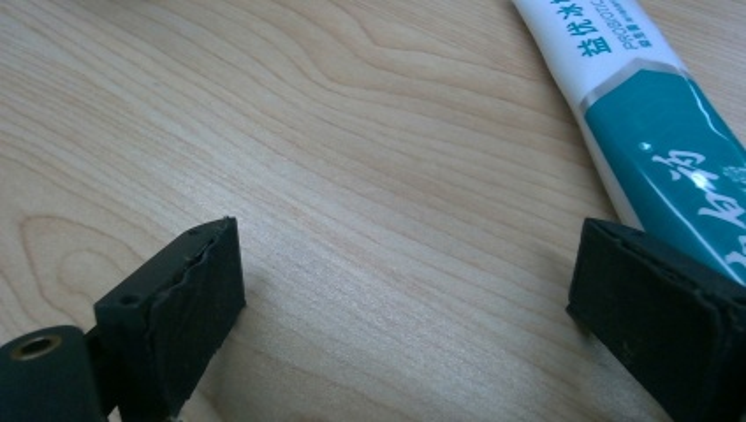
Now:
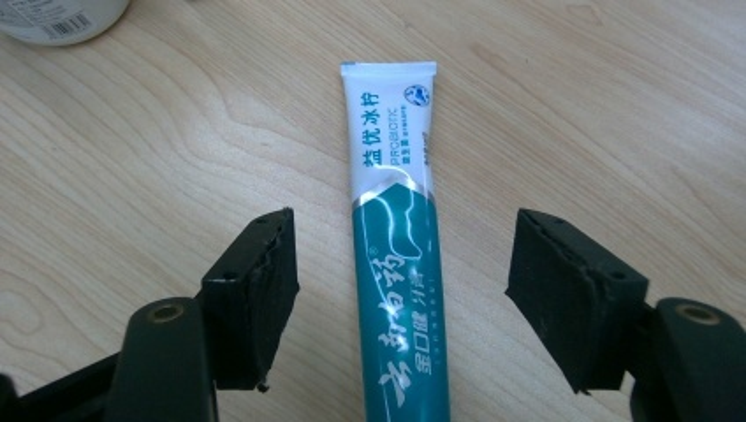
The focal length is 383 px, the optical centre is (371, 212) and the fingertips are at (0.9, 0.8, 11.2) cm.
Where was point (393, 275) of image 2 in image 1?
[697, 173]
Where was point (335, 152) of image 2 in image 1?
[515, 70]
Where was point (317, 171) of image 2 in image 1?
[497, 90]
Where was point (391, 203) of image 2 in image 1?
[645, 92]
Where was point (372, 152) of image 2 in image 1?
[591, 40]
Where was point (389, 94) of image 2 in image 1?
out of view
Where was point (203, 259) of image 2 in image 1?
[361, 196]
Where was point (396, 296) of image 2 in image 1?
[722, 198]
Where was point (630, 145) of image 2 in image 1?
out of view
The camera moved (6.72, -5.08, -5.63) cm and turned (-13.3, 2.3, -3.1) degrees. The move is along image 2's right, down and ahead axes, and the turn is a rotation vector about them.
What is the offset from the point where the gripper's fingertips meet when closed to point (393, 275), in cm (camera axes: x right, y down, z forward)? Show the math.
In image 1: (697, 173)
Lens distortion: small
Without the rotation = (697, 173) rotated by (13.3, -2.3, 3.1) degrees = (689, 100)
Parallax in x = 689 - 393 = 296 px
Pixels from centre = 689 - 371 = 318 px
Depth = (focal length * move right - pixels from centre * move ahead) / parallax = (383 * 6.72 - 318 * (-5.63)) / 296 = (2573.76 - (-1790.34)) / 296 = 4364.1 / 296 = 14.7 cm
Right of the camera = (x - centre x) * depth / focal length = (393 - 371) * 14.7 / 383 = 0.8 cm
Down from the camera = (y - centre y) * depth / focal length = (275 - 212) * 14.7 / 383 = 2.4 cm
Offset = (right, down, depth) - fingertips = (0.8, 2.4, 14.7) - (0.9, 0.8, 11.2) = (-0.1, 1.6, 3.5) cm
Would the fingertips close on that exact spot? no
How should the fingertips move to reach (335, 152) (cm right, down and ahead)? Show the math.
In image 1: (515, 70)
Lens distortion: small
Without the rotation = (515, 70) rotated by (13.3, -2.3, 3.1) degrees = (525, -30)
Parallax in x = 525 - 335 = 190 px
Pixels from centre = 525 - 371 = 154 px
Depth = (focal length * move right - pixels from centre * move ahead) / parallax = (383 * 6.72 - 154 * (-5.63)) / 190 = (2573.76 - (-867.02)) / 190 = 3440.78 / 190 = 18.1 cm
Right of the camera = (x - centre x) * depth / focal length = (335 - 371) * 18.1 / 383 = -1.7 cm
Down from the camera = (y - centre y) * depth / focal length = (152 - 212) * 18.1 / 383 = -2.8 cm
Offset = (right, down, depth) - fingertips = (-1.7, -2.8, 18.1) - (0.9, 0.8, 11.2) = (-2.6, -3.6, 6.9) cm
Would the fingertips close on that exact spot? no
